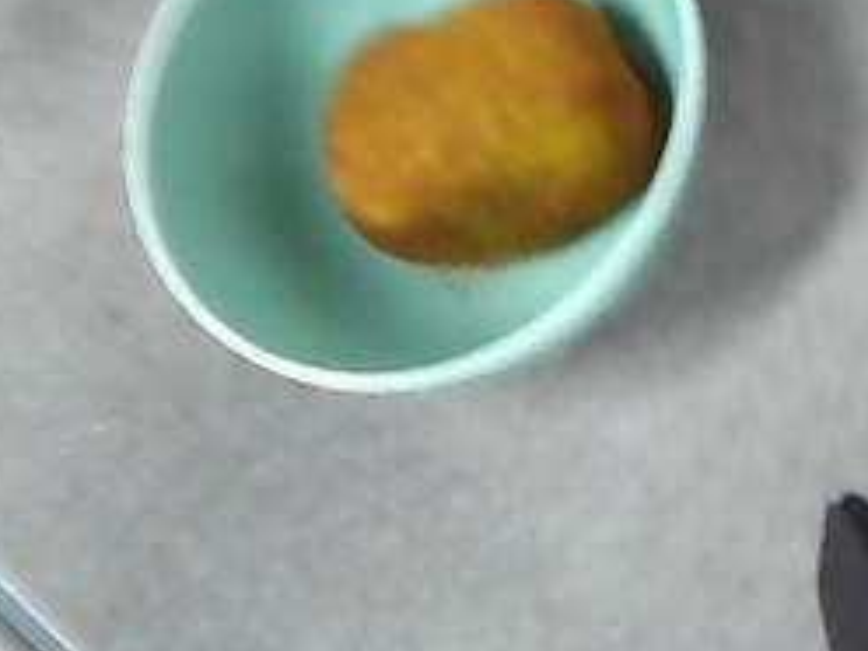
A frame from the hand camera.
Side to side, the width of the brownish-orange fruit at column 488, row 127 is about 0.06 m.
